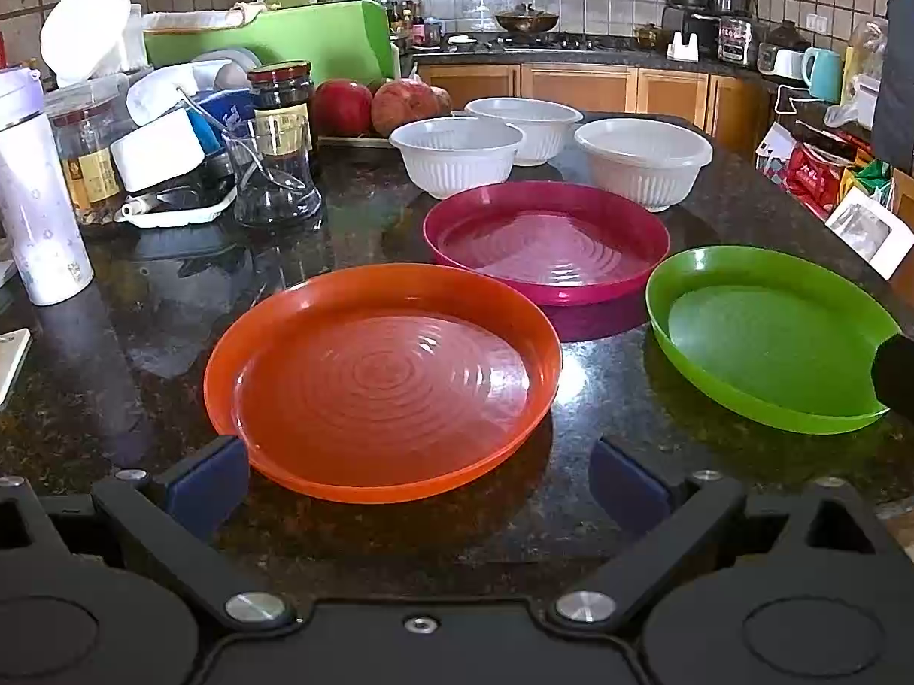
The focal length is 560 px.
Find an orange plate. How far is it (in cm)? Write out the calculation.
Position in the image: (394, 383)
Endpoints: (204, 383), (556, 383)
Size in the image = 556 − 204 = 352 px
Real size ≈ 17.7 cm
Depth = focal length × real size ÷ size in the image = 560 × 17.7 ÷ 352 = 28.2 cm
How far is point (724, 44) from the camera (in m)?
2.327
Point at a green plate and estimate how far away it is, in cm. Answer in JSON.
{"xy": [766, 331], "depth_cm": 31.4}
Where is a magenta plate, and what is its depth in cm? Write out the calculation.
Position in the image: (561, 243)
Endpoints: (424, 236), (668, 250)
Size in the image = √((668 − 424)² + (250 − 236)²) = 244 px
Real size ≈ 18.2 cm
Depth = focal length × real size ÷ size in the image = 560 × 18.2 ÷ 244 = 41.8 cm
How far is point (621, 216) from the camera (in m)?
0.439
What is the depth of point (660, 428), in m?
0.257
